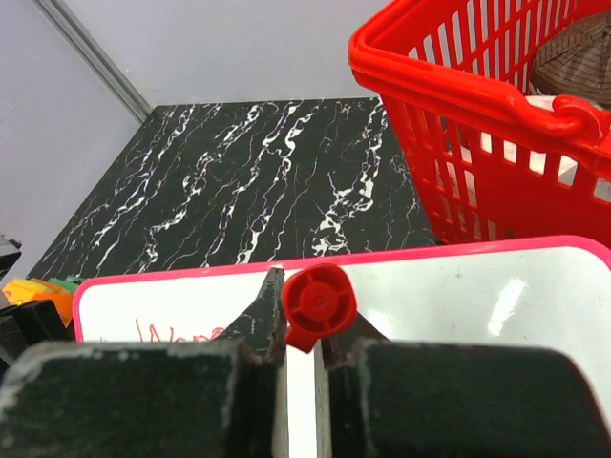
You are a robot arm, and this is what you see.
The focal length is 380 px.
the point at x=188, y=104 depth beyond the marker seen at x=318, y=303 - 68.1 cm.
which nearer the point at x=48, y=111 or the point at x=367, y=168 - The point at x=367, y=168.
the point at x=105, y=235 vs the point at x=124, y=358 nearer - The point at x=124, y=358.
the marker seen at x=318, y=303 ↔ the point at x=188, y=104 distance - 77.5 cm.
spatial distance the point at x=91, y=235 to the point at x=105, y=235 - 3.4 cm.
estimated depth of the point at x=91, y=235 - 62.0 cm.
